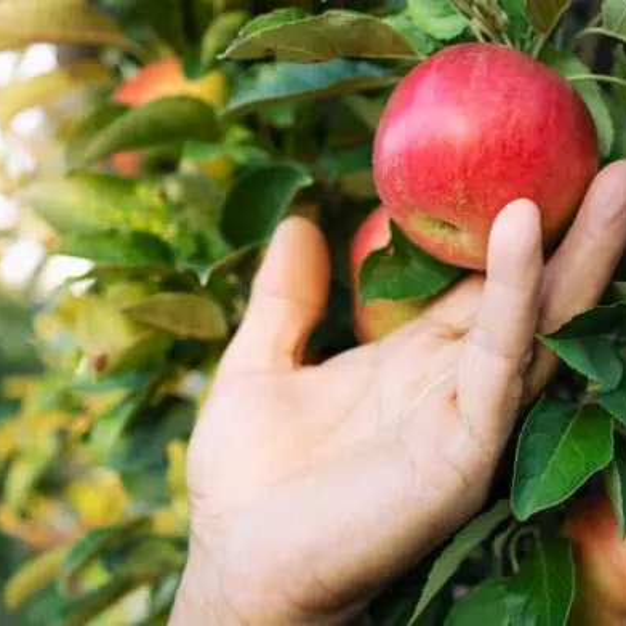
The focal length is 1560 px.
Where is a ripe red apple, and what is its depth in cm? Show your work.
Pixel: (481, 148)
Opposite edges: (380, 196), (583, 101)
Size in pixels = √((583 − 380)² + (196 − 101)²) = 224 px
Physical size ≈ 7.4 cm
Depth = focal length × physical size ÷ size in pixels = 1560 × 7.4 ÷ 224 = 51.5 cm
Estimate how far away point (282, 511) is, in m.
0.57
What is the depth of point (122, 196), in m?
0.68
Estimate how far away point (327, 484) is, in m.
0.56
